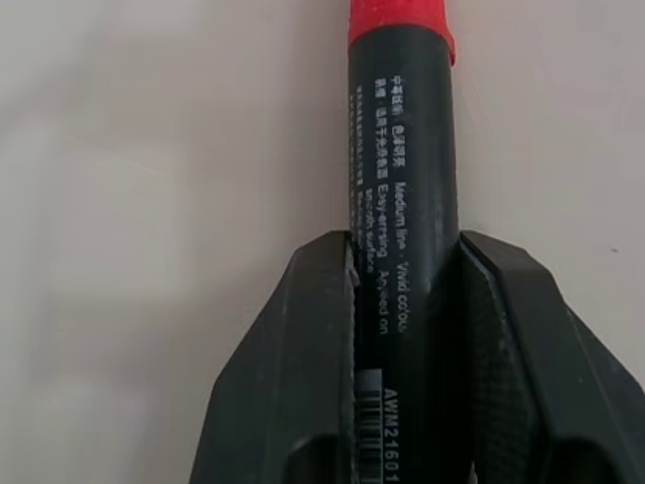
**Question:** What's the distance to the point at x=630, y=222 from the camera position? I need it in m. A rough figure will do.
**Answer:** 0.10 m

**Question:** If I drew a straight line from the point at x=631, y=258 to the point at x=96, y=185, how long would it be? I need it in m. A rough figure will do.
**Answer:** 0.10 m

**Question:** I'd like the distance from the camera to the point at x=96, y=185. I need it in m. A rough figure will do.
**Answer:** 0.12 m

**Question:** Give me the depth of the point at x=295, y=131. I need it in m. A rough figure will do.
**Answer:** 0.12 m

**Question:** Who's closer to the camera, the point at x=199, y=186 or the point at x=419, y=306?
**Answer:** the point at x=419, y=306

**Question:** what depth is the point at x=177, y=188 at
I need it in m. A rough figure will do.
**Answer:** 0.12 m

